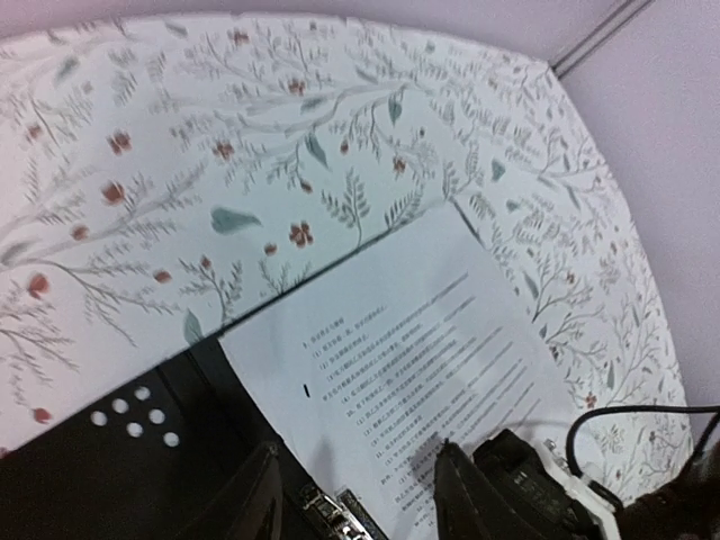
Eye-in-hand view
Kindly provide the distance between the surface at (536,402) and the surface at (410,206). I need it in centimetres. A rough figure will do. 19
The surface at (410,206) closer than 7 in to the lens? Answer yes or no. No
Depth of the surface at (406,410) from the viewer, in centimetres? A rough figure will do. 24
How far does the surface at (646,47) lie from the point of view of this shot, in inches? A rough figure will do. 16
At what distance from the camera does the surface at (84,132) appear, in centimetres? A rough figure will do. 21
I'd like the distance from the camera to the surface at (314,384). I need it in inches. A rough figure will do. 9
